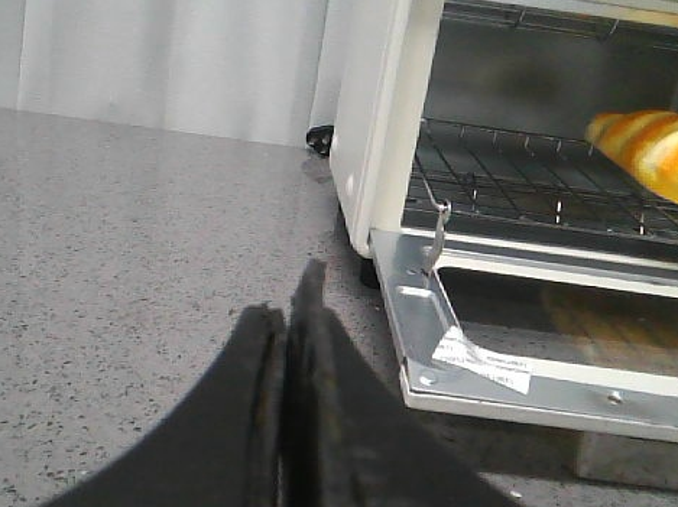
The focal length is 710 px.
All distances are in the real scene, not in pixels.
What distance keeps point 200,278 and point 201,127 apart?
1.276ft

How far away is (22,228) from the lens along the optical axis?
43.7 centimetres

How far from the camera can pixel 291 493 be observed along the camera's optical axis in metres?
0.097

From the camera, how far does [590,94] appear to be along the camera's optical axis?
0.586 m

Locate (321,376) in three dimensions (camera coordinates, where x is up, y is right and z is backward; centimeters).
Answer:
(-1.6, -0.2, -9.6)

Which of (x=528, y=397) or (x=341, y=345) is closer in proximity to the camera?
(x=341, y=345)

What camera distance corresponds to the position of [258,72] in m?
0.748

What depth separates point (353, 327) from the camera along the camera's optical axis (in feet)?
1.266

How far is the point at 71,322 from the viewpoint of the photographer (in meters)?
0.340

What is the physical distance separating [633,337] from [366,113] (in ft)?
0.664

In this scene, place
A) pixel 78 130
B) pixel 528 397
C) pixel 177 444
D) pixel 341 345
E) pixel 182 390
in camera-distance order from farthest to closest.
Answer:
pixel 78 130
pixel 182 390
pixel 528 397
pixel 341 345
pixel 177 444

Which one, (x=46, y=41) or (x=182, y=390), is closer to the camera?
(x=182, y=390)

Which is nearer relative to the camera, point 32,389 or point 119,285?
point 32,389

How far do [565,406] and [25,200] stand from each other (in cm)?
38.2

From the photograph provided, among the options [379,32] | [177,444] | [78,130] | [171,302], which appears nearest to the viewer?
[177,444]

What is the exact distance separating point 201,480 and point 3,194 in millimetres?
482

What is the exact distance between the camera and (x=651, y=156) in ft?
1.378

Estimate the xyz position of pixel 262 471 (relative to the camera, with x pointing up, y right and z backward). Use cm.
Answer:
(-2.3, -0.8, -7.7)

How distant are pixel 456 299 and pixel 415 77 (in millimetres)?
139

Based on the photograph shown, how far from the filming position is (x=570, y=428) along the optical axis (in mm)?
278

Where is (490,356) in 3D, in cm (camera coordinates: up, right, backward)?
(-4.2, 6.3, -30.6)

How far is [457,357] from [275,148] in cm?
50.6

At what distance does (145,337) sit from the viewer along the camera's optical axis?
339 millimetres
